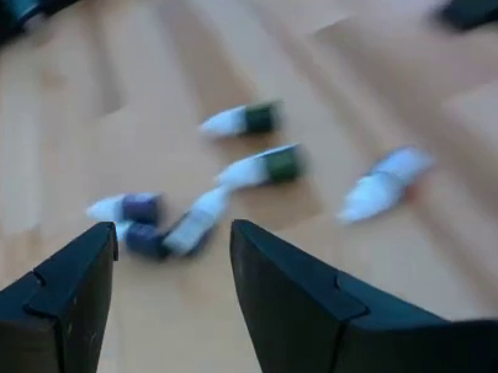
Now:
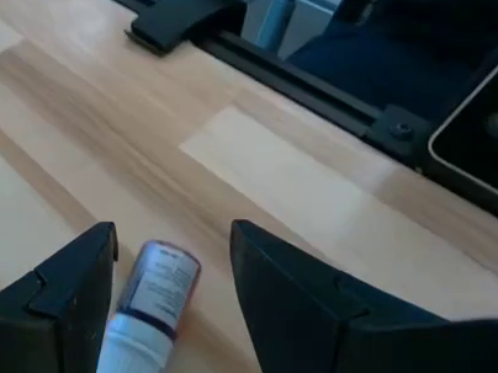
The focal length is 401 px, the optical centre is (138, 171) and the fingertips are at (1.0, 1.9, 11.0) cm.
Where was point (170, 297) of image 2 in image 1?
[398, 184]
